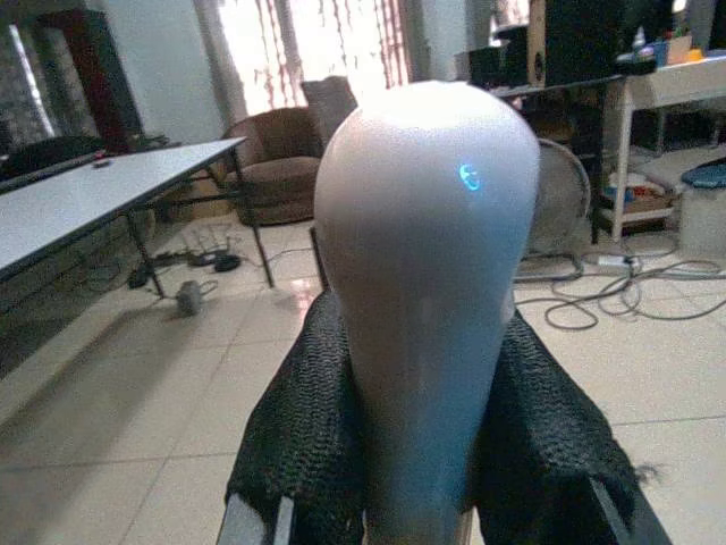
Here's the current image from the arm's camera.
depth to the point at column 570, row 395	6.1 centimetres.
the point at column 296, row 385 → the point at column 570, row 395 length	3.6 centimetres.
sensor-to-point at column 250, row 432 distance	7.3 centimetres.
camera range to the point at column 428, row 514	7.0 centimetres.
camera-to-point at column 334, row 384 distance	6.2 centimetres.
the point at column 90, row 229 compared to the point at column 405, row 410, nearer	The point at column 405, row 410.
